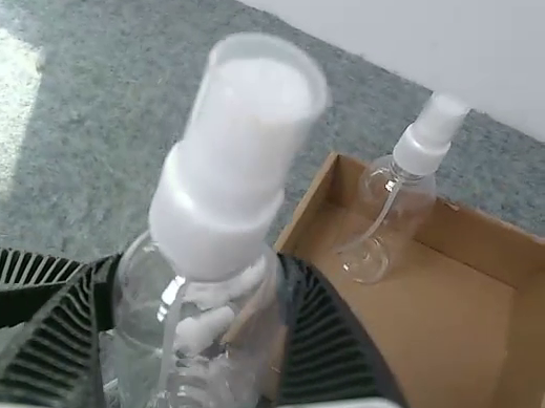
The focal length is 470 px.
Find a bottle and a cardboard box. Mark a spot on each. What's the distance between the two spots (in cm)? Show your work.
Bottle: at (394, 200), depth ≈ 25.4 cm
Cardboard box: at (455, 320), depth ≈ 30.1 cm
Offset in the image plane ≈ 9.6 cm
Depth offset = 30.1 − 25.4 = 4.7 cm
Straight-line distance = √(offset in the image plane² + depth offset²) = √(9.6² + 4.7²) = 10.7 cm
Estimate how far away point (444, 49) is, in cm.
40.9
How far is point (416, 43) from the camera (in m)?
0.421
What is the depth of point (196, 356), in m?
0.114
